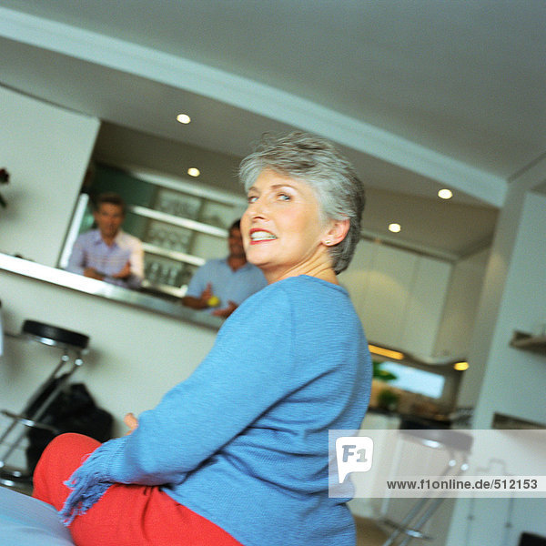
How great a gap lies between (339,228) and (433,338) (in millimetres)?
6391

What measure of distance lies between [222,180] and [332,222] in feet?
18.4

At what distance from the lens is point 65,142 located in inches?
207

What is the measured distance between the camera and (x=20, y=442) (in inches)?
153

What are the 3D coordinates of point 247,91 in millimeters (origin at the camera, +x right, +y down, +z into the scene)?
(-161, -1165, 4504)

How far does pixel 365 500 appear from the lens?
648 centimetres

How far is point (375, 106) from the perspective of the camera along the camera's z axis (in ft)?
14.3

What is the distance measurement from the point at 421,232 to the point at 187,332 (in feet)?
11.4

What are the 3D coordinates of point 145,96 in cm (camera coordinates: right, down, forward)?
(-85, -118, 467)

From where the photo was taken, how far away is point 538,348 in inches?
166

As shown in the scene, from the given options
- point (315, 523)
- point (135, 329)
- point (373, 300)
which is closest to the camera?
point (315, 523)

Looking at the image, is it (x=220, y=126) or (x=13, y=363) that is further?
(x=220, y=126)

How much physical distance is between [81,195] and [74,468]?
514 cm

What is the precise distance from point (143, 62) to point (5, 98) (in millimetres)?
1374

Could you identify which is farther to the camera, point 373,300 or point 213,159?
point 373,300

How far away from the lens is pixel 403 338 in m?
7.43

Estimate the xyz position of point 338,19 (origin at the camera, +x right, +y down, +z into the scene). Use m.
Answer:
(0.32, -1.26, 3.49)

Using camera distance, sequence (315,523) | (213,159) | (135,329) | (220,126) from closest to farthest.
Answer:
(315,523), (135,329), (220,126), (213,159)

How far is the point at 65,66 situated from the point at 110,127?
4.61 ft

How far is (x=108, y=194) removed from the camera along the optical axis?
4898 mm

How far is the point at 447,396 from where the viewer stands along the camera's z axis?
771cm

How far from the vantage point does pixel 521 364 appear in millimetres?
4348

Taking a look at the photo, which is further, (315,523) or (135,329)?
(135,329)
